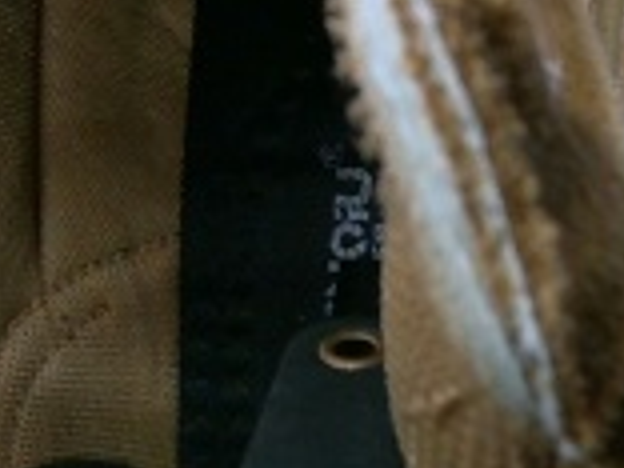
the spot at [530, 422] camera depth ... 5.9 centimetres
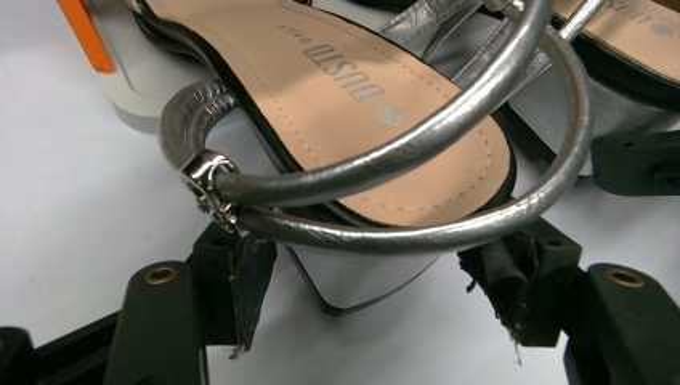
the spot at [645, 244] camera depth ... 16.2 centimetres
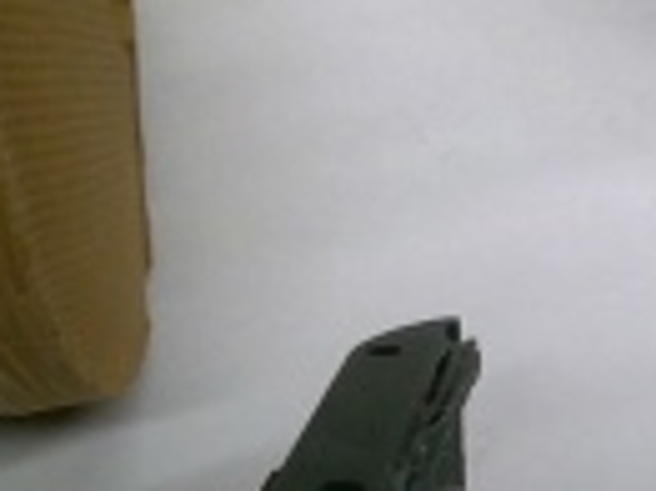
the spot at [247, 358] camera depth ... 15.1 centimetres
